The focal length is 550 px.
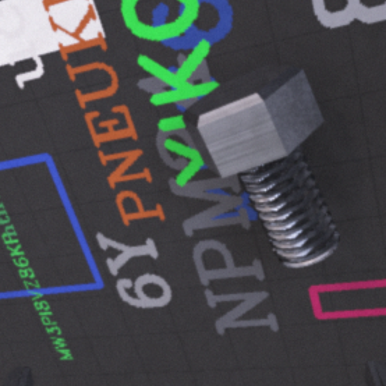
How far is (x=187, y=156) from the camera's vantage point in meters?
0.18

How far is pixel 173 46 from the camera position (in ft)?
0.53

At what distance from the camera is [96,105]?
177 mm

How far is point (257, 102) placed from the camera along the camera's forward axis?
0.435 feet

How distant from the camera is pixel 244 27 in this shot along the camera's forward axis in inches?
6.12

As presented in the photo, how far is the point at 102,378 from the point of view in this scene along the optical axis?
0.24 meters

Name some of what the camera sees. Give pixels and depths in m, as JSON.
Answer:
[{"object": "bolt", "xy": [259, 134], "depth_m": 0.136}]
